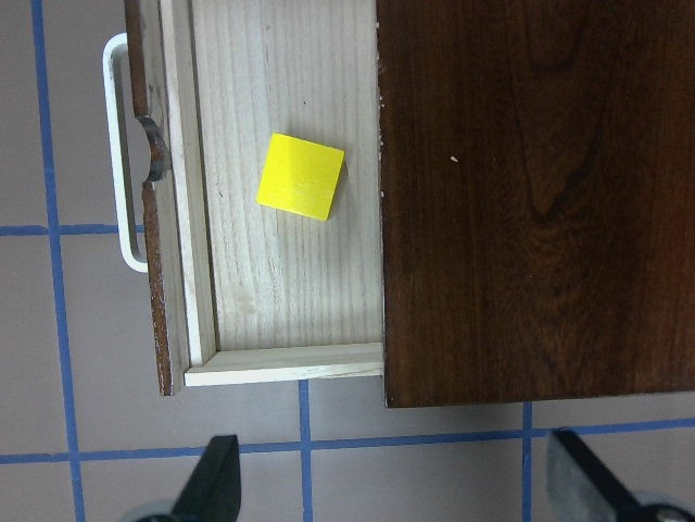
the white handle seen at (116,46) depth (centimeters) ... 34.4
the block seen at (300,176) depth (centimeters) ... 34.3
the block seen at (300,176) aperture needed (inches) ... 2.0
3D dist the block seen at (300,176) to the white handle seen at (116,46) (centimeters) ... 15.5
